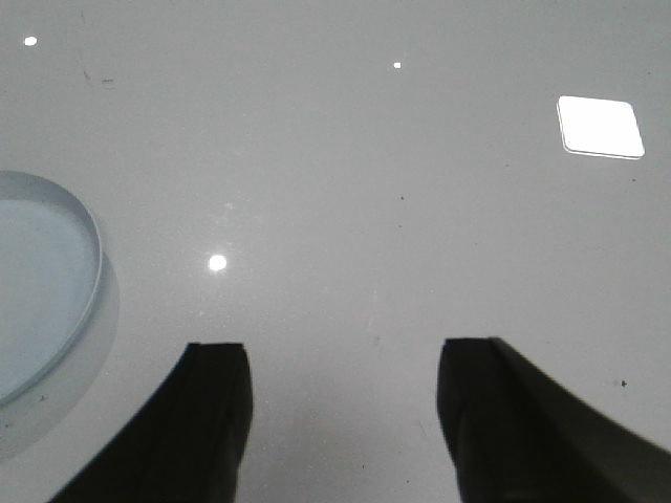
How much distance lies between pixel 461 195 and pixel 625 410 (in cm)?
17.7

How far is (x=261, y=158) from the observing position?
0.41m

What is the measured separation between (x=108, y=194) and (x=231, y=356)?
0.32 metres

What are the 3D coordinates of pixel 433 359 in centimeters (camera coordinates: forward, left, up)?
(32.1, -6.3, -7.5)

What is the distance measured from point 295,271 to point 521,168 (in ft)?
0.67

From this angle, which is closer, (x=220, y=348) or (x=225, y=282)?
(x=220, y=348)

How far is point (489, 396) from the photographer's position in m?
0.09

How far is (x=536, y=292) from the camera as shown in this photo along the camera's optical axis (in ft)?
1.15

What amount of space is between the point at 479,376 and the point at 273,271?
262 mm

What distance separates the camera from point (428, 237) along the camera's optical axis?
37.2cm

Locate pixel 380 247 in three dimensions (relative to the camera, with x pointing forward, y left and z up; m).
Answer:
(0.367, -0.034, -0.006)

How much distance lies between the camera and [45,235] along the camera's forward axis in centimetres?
36.4

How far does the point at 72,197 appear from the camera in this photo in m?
0.36

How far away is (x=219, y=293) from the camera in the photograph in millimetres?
342

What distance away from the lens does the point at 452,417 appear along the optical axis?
101mm

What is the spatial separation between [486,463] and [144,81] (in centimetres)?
45.6

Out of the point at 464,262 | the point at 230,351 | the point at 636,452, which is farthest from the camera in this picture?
the point at 464,262

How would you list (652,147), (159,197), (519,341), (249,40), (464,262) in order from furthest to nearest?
1. (249,40)
2. (652,147)
3. (159,197)
4. (464,262)
5. (519,341)

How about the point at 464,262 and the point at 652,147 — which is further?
the point at 652,147

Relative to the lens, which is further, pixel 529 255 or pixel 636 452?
pixel 529 255

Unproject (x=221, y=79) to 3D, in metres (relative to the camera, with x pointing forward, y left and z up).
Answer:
(0.463, 0.098, 0.143)

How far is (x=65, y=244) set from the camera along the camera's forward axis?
360 mm

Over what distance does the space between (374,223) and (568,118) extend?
207mm
